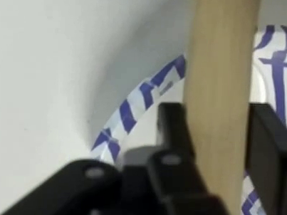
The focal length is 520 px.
Which sits closer to the camera, point (168,183) or point (45,46), in this frame?
1) point (168,183)
2) point (45,46)
1
Give the depth of point (120,137) relative to the camera.
1) 0.07 m
2) 0.23 m
3) 0.04 m
4) 0.13 m
2
closer one? point (117,37) / point (225,140)
1) point (117,37)
2) point (225,140)
2
Is the gap between the camera and point (161,137) smaller than 0.3 m?
1) No
2) Yes
2
Would you say point (258,212) lies more than 0.2 m from where the camera is?
1) No
2) Yes
2
Length of the straight line joining point (117,37) and point (161,137)?
1) 0.02 m
2) 0.11 m
3) 0.05 m
4) 0.01 m
2
I want to know how far point (258,212) is from point (225,140).
1) 1.42 m
2) 0.18 m
3) 0.35 m
4) 0.71 m
2
